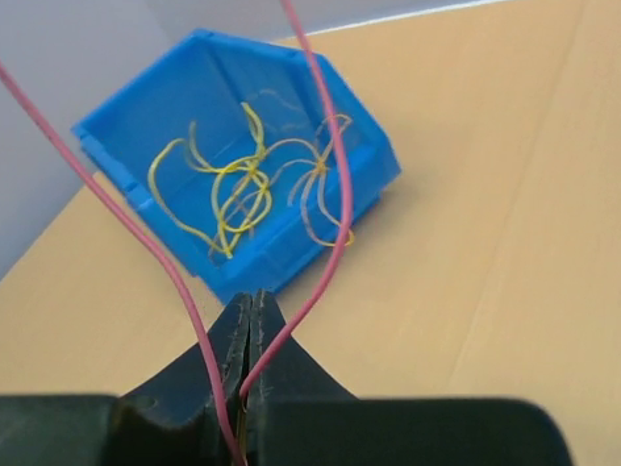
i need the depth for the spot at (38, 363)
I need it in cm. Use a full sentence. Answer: The camera's distance to the spot at (38, 363) comes out to 42.4cm.
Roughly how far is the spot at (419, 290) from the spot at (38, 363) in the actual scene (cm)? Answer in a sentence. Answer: The actual distance between the spot at (419, 290) and the spot at (38, 363) is close to 32.4cm.
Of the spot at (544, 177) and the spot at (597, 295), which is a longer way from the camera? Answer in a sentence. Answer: Ranking the spot at (544, 177) and the spot at (597, 295) by depth, the farther comes out as the spot at (544, 177).
